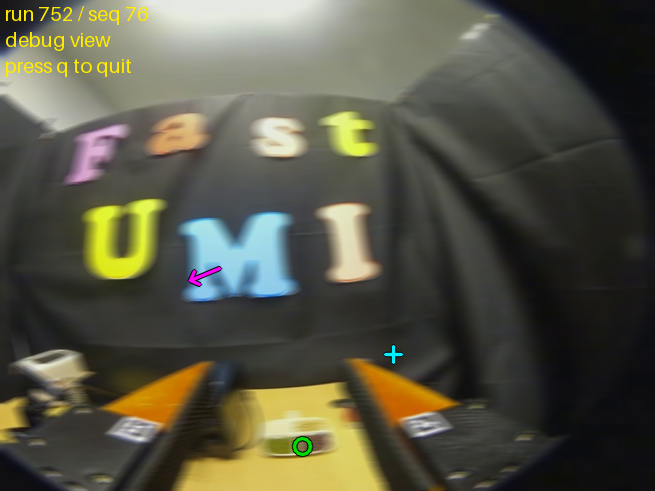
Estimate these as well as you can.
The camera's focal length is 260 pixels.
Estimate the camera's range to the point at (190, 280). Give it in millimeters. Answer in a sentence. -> It's about 747 millimeters away.
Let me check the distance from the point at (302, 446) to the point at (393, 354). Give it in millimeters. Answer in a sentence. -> That's roughly 554 millimeters.
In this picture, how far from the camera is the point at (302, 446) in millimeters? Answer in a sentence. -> The camera is 380 millimeters from the point at (302, 446).
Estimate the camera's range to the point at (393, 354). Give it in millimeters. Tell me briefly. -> Estimated at 851 millimeters.
